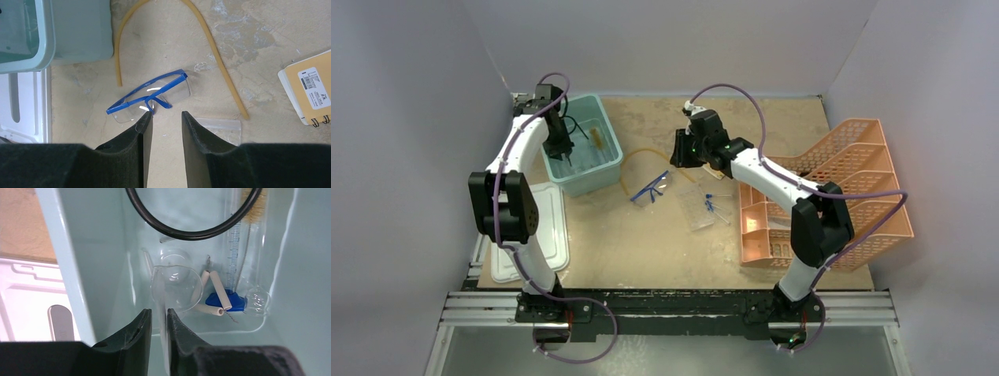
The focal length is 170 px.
How far are you from the yellow notebook at (x=312, y=88)? Measure from the fingertips. Give it in inches. Leave out the unit. 7.6
